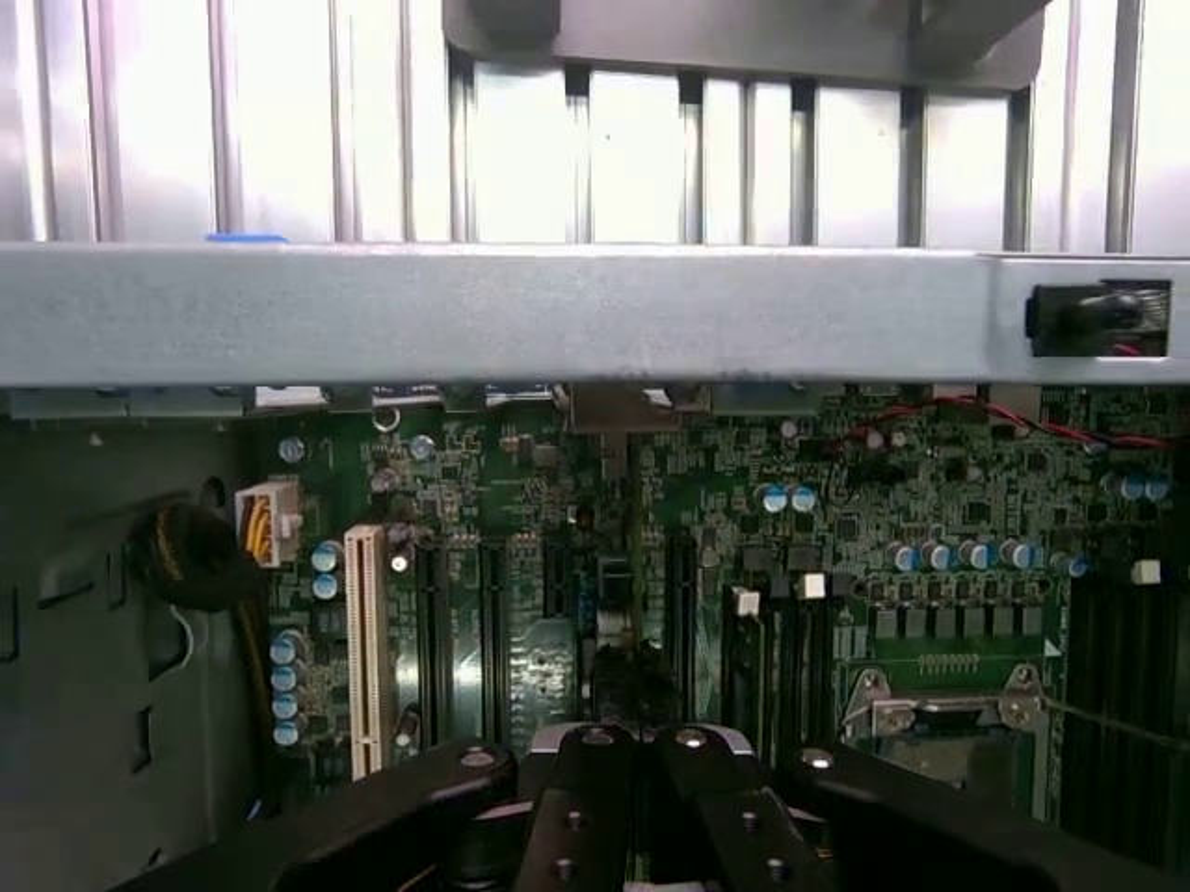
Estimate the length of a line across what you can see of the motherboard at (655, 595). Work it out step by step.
Physical size: about 27.1 cm
Opposite edges: (271, 590), (1067, 602)
Size in pixels = sqrt((1067 - 271)^2 + (602 - 590)^2) = 796 px
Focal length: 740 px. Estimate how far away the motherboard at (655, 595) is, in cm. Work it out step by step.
Distance = focal length * physical size / size in pixels = 740 * 27.1 / 796 = 25.2 cm
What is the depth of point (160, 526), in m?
0.177
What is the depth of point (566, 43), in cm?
24.4
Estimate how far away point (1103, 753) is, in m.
0.259
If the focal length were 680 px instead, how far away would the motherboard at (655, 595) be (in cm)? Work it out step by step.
Distance = focal length * physical size / size in pixels = 680 * 27.1 / 796 = 23.2 cm
